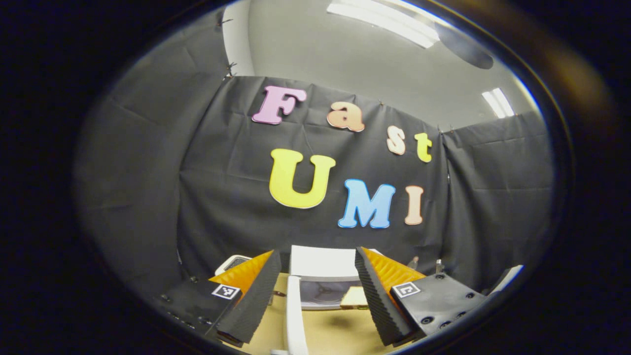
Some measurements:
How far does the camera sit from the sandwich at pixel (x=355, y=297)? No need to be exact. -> 47 cm.
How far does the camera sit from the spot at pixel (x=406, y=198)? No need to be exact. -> 96 cm.
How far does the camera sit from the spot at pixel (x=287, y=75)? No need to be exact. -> 191 cm.
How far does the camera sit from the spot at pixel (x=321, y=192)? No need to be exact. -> 84 cm.
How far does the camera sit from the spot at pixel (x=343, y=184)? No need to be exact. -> 88 cm.
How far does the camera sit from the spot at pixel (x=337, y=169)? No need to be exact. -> 89 cm.
